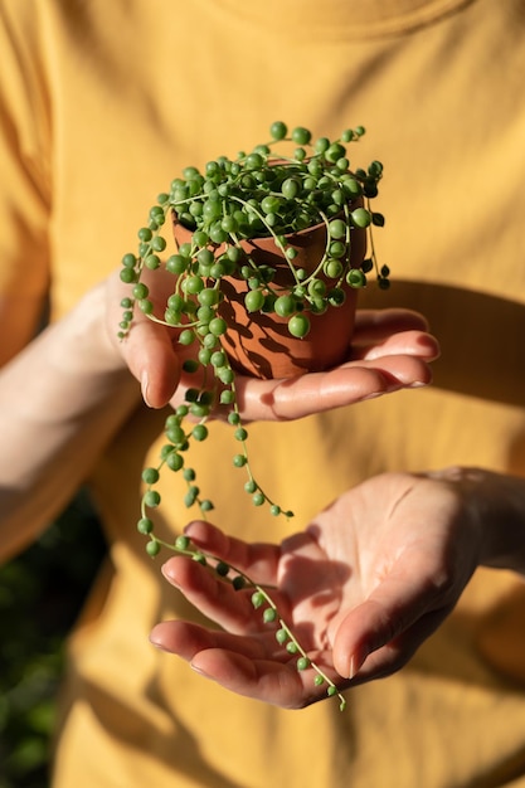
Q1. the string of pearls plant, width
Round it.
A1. That'd be about 11 centimeters.

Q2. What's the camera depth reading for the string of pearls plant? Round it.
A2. About 54 centimeters from the camera.

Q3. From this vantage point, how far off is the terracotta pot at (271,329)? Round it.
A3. It's 58 centimeters away.

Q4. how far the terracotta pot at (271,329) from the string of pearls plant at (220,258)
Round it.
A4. About 5 centimeters apart.

